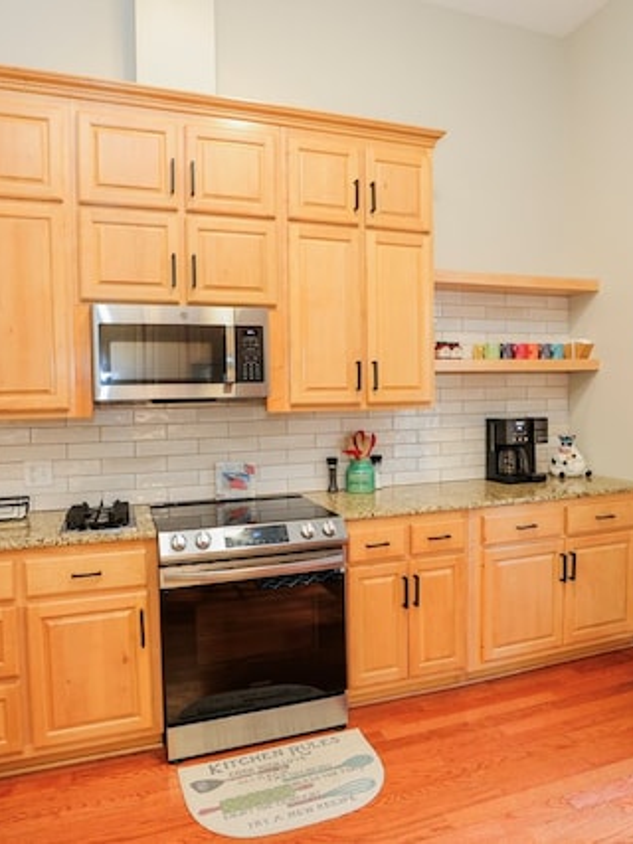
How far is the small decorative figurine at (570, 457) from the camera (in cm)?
343.9
